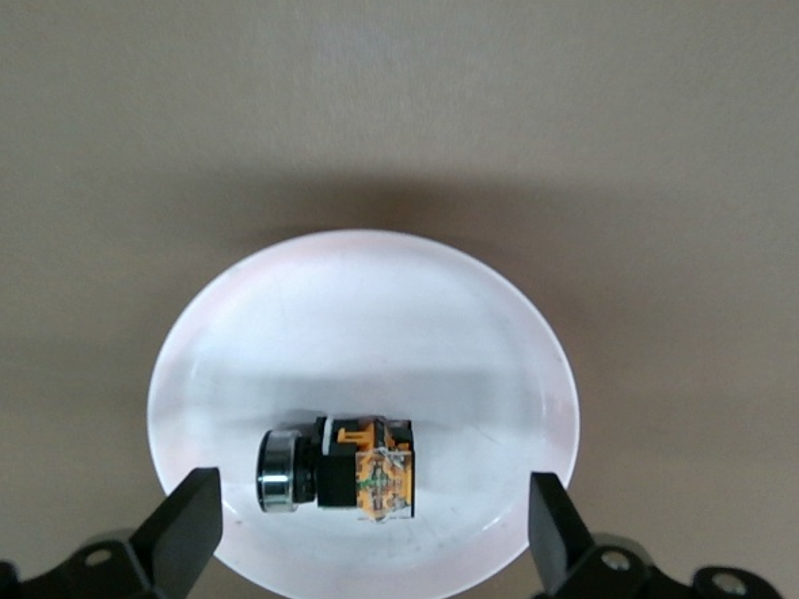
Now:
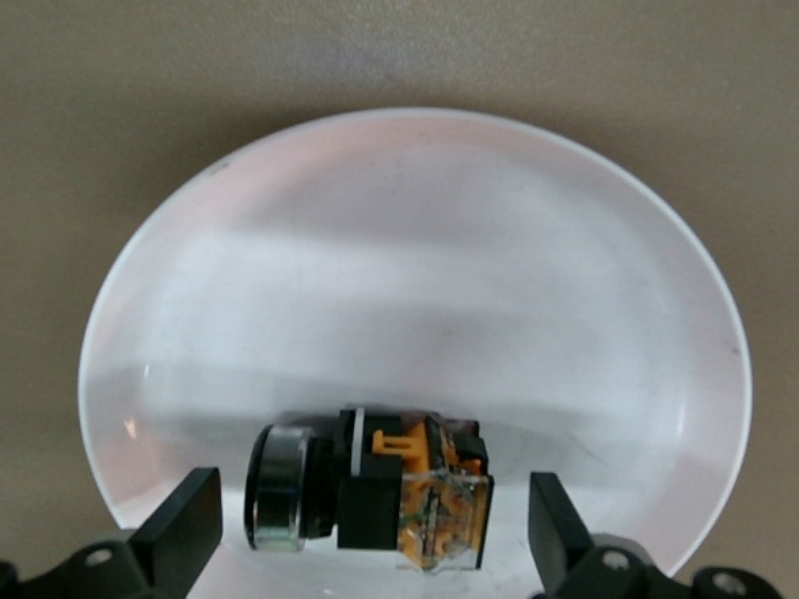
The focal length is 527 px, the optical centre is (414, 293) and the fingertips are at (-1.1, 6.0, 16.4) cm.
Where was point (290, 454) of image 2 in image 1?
[284, 447]
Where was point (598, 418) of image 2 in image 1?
[489, 412]
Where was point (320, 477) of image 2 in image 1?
[304, 460]
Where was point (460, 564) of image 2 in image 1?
[400, 514]
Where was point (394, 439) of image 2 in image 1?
[352, 433]
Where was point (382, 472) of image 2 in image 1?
[343, 452]
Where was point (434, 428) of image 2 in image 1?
[380, 426]
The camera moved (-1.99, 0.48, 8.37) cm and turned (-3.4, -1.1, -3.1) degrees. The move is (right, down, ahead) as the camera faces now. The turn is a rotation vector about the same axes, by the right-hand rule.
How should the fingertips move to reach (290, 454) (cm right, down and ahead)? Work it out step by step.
Same point in image 1: (284, 447)
Lens distortion: small
Without the rotation = (284, 447) rotated by (3.4, 1.1, 3.1) degrees = (289, 406)
Parallax in y = 406 - 454 = -48 px
Pixels from centre = 406 - 293 = 113 px
Depth = (focal length * move down - pixels from centre * move ahead) / parallax = (527 * 0.48 - 113 * 8.37) / (-48) = (252.96 - 945.81) / (-48) = -692.85 / (-48) = 14.4 cm
Right of the camera = (x - centre x) * depth / focal length = (290 - 414) * 14.4 / 527 = -3.4 cm
Down from the camera = (y - centre y) * depth / focal length = (454 - 293) * 14.4 / 527 = 4.4 cm
From the fingertips = (right, down, depth) - fingertips = (-3.4, 4.4, 14.4) - (-1.1, 6.0, 16.4) = (-2.3, -1.6, -2.0) cm
Between the fingers? maybe
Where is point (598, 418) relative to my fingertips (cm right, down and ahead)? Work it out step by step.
Same point in image 1: (489, 412)
Lens distortion: small
Without the rotation = (489, 412) rotated by (3.4, 1.1, 3.1) degrees = (493, 384)
Parallax in x = 493 - 598 = -105 px
Pixels from centre = 493 - 414 = 79 px
Depth = (focal length * move right - pixels from centre * move ahead) / parallax = (527 * (-1.99) - 79 * 8.37) / (-105) = (-1048.73 - 661.23) / (-105) = -1709.96 / (-105) = 16.3 cm
Right of the camera = (x - centre x) * depth / focal length = (598 - 414) * 16.3 / 527 = 5.7 cm
Down from the camera = (y - centre y) * depth / focal length = (418 - 293) * 16.3 / 527 = 3.9 cm
From the fingertips = (right, down, depth) - fingertips = (5.7, 3.9, 16.3) - (-1.1, 6.0, 16.4) = (6.8, -2.1, -0.1) cm
Between the fingers? no
